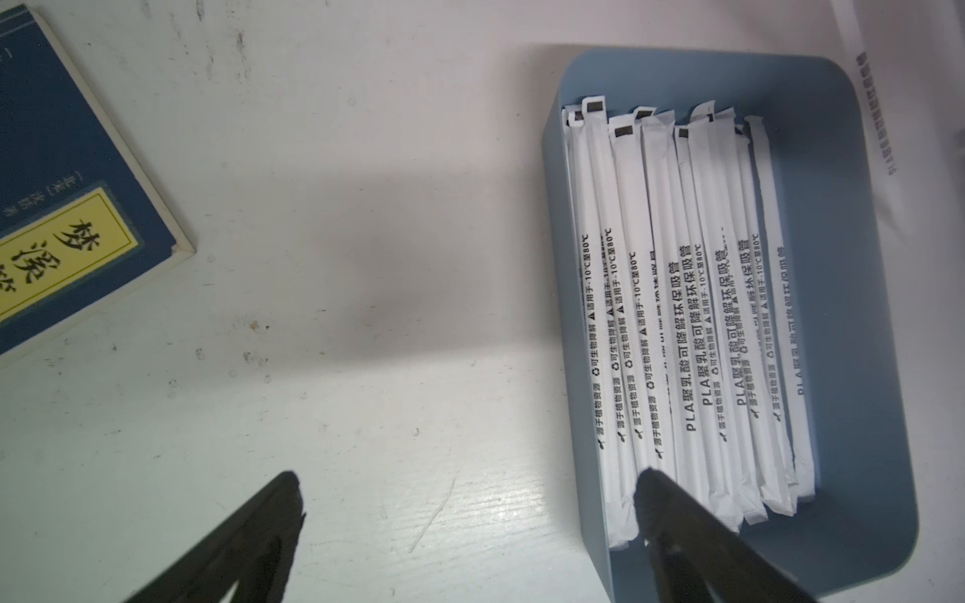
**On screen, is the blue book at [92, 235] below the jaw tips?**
no

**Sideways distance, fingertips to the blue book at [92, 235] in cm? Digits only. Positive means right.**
-17.7

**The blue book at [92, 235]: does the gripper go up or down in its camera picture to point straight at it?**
up

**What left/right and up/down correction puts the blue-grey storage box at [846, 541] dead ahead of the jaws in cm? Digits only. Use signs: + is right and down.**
(+21.6, +12.0)

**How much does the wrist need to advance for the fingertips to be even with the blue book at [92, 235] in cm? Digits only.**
8.8

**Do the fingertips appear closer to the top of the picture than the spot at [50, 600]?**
yes

